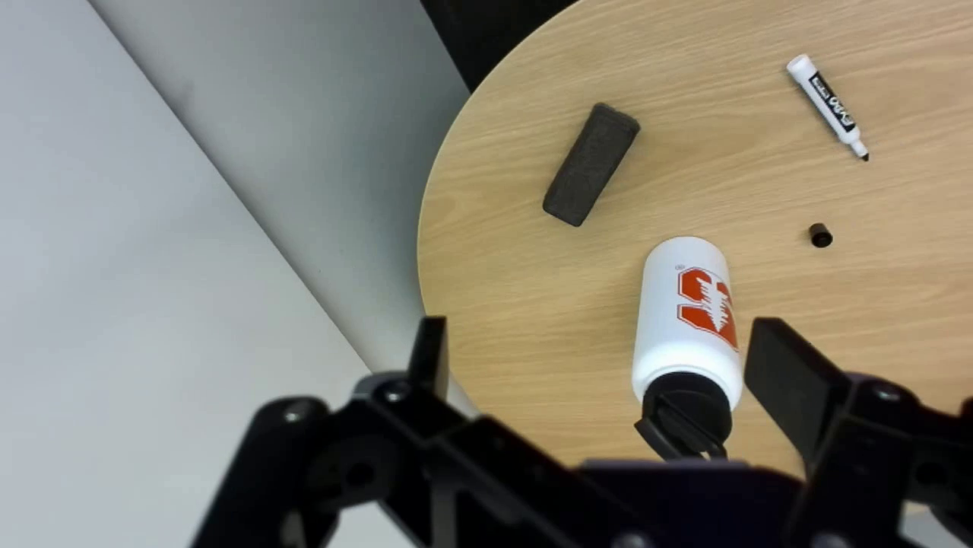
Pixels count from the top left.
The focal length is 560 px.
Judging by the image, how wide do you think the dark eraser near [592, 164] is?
About 51 millimetres.
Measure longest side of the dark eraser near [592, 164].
About 127 millimetres.
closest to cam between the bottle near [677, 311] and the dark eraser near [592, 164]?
The bottle.
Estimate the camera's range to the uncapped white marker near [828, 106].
About 498 millimetres.
